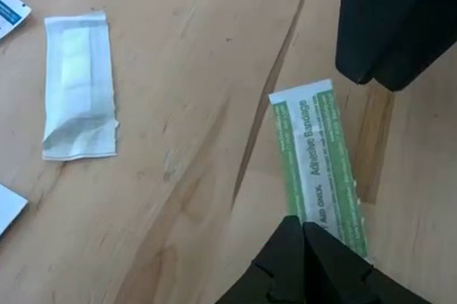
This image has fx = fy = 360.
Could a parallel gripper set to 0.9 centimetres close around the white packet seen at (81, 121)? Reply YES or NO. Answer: NO.
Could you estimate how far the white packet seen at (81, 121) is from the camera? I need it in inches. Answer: Around 4.7 inches.
